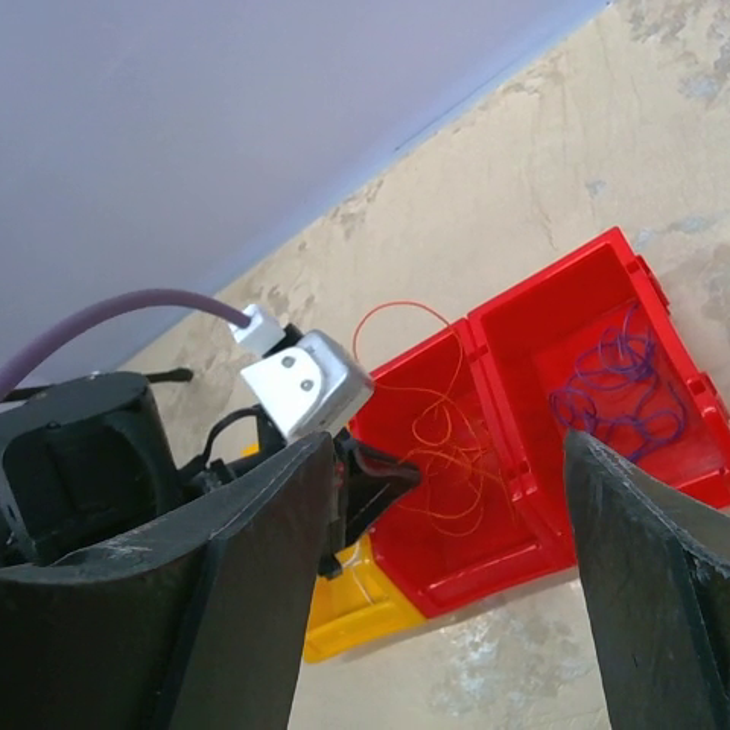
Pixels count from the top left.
side shift to align with the yellow bin seen at (362, 616): left 6 cm
the yellow bin seen at (362, 616) distance to camera: 44 cm
